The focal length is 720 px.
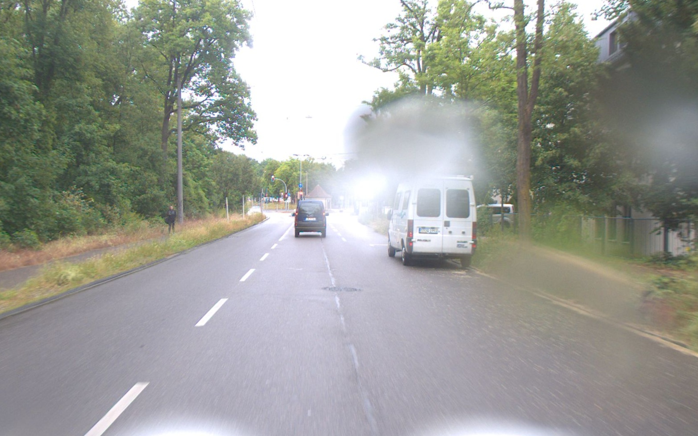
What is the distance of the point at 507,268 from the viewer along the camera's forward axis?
17546mm

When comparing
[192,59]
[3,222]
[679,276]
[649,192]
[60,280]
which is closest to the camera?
[679,276]

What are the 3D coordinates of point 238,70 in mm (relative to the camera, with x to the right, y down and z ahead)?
(-8976, -11391, 58191)

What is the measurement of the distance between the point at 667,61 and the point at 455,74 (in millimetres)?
11972

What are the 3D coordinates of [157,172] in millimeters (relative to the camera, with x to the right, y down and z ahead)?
(-14695, -3344, 54970)

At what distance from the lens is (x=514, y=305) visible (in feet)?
40.4

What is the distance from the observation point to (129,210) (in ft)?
136

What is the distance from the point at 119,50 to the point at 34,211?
2408cm

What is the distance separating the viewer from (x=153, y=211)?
161 ft

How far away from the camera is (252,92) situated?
58.5 meters

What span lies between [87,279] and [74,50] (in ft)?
63.2

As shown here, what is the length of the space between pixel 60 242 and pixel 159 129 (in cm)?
3435

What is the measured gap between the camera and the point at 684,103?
56.3 feet

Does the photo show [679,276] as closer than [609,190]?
Yes

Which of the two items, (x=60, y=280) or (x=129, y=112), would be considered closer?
(x=60, y=280)

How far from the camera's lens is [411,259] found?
20.6 meters

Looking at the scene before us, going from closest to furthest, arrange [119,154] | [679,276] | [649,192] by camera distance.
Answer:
[679,276] → [649,192] → [119,154]

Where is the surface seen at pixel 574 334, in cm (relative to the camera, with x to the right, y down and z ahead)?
(293, 143, 945)

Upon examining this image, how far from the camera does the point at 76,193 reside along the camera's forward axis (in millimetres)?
39795

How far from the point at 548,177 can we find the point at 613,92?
384 inches

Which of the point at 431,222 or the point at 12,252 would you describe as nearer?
the point at 431,222

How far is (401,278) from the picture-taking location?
53.7ft

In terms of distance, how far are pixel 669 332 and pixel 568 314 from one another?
6.42 feet
